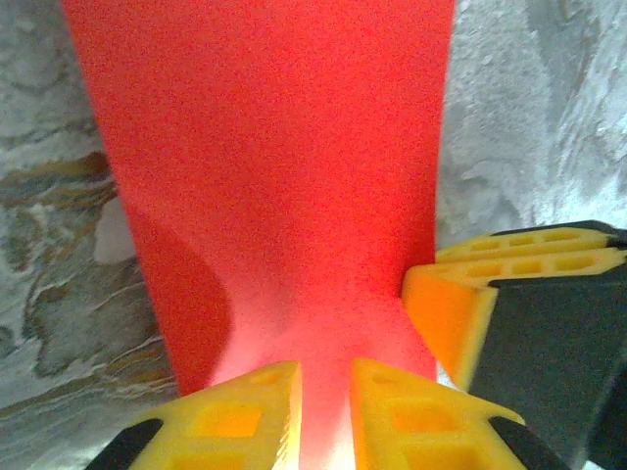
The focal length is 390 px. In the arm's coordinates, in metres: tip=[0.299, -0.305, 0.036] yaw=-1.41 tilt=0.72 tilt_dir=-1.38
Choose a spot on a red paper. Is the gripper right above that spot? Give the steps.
Red paper: at (265, 176)
Going straight down, the gripper lands at: (278, 341)
Offset right in the image ≈ -0.001 m
Offset up in the image ≈ 0.048 m
Image right, in the arm's axes = (cos(yaw), sin(yaw)) = (cos(-1.41), sin(-1.41)) = (0.160, -0.987)
Image up, in the arm's axes = (-sin(yaw), cos(yaw)) = (0.987, 0.160)
Move = offset right · image right + offset up · image up = -0.001 · (0.160, -0.987) + 0.048 · (0.987, 0.160) = (0.047, 0.009) m
New position = tip + move = (0.299, -0.305) + (0.047, 0.009) = (0.346, -0.296) m
Length of the move = √(0.047² + 0.009²) = 0.048 m
Lined up (within 0.02 m)? 0.048 ≥ 0.02, so no
